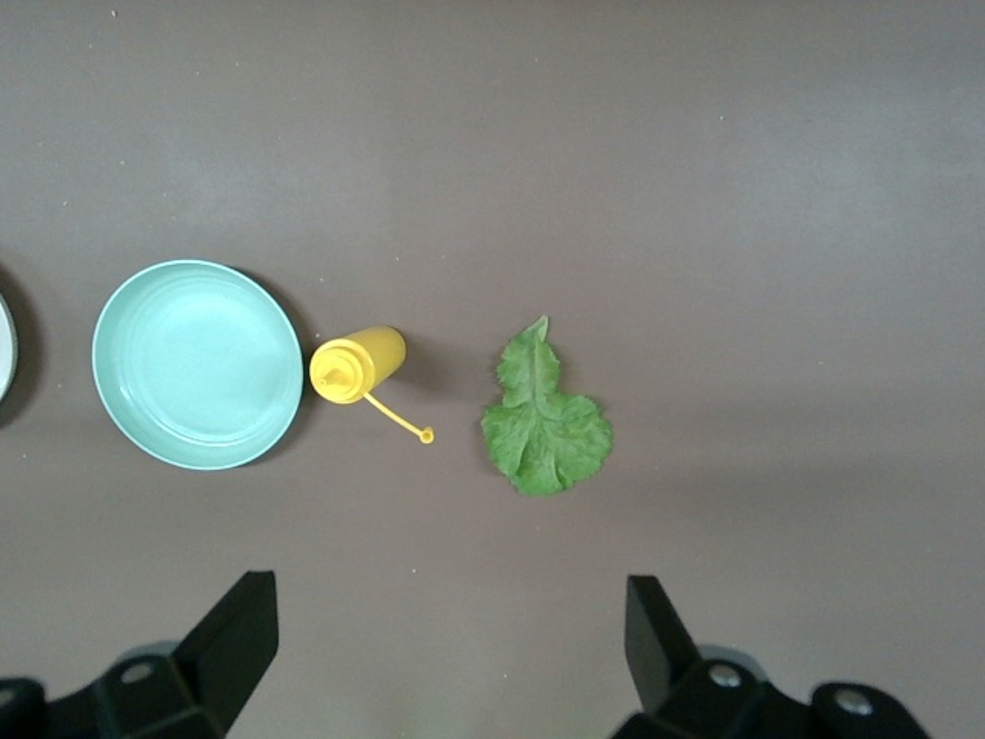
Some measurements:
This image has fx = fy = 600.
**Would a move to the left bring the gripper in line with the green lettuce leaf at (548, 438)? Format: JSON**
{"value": false}

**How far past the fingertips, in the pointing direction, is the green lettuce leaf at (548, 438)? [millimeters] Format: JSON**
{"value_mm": 398}

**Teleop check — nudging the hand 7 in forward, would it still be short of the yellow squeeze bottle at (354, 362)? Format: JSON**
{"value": true}

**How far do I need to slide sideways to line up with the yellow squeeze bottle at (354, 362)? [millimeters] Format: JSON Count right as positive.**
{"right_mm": -86}

